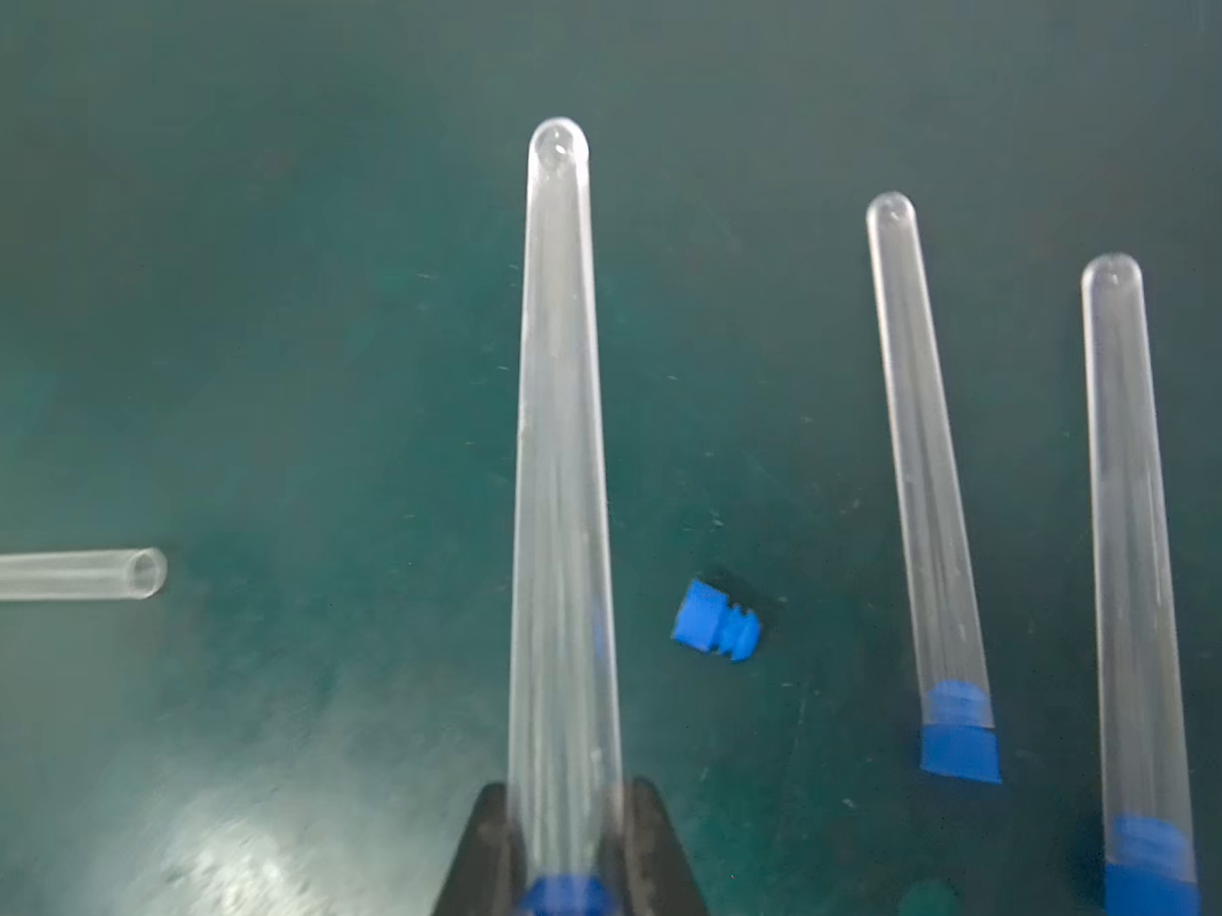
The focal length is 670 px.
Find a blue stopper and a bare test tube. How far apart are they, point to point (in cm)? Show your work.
Blue stopper: pixel (710, 622), depth ≈ 17.7 cm
Bare test tube: pixel (86, 572), depth ≈ 24.3 cm
Offset in the image plane ≈ 21.2 cm
Depth offset = 24.3 - 17.7 = 6.6 cm
Straight-line distance = √(offset in the image plane² + depth offset²) = √(21.2² + 6.6²) = 22.2 cm
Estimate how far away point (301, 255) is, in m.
0.278
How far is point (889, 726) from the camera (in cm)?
17.1
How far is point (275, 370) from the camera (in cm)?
25.9
